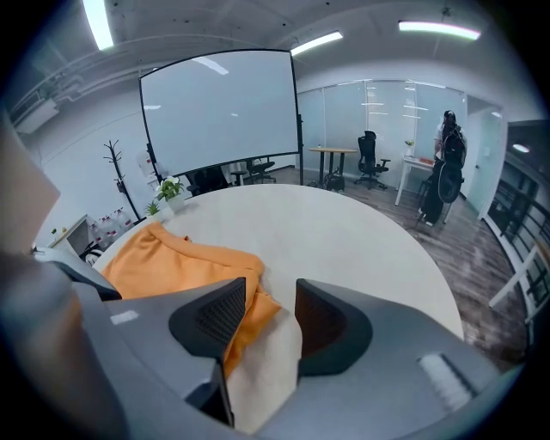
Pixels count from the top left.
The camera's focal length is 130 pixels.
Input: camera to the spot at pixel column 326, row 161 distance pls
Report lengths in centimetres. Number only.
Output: 320.4
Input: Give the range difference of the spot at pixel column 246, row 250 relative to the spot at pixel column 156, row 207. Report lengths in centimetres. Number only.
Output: -13.2
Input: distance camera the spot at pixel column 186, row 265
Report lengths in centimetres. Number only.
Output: 20.0
